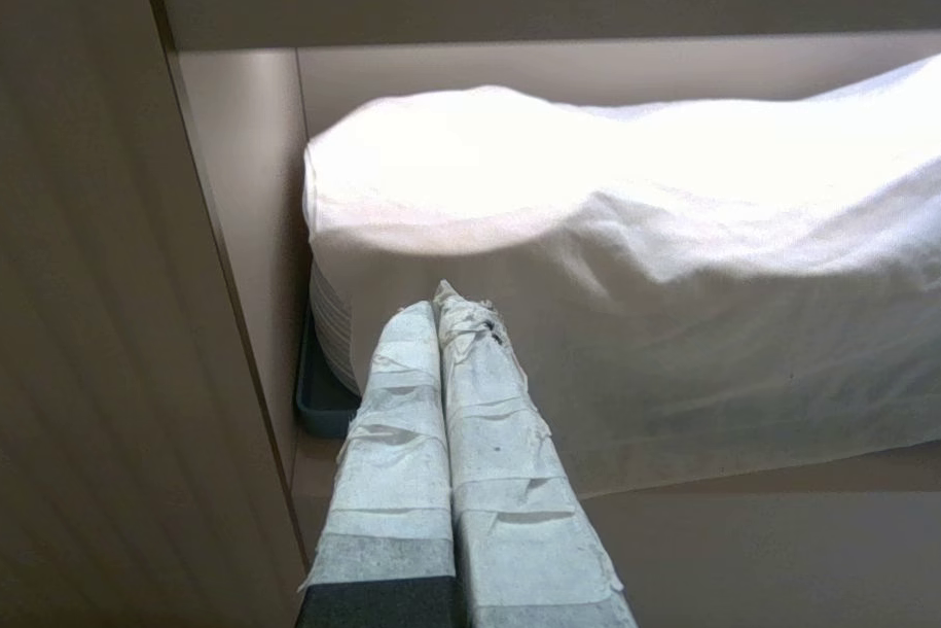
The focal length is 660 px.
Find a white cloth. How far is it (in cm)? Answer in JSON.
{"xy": [699, 291], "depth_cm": 47.9}
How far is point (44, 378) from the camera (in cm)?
43.7
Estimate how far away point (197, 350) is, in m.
0.414
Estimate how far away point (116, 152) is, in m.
0.306
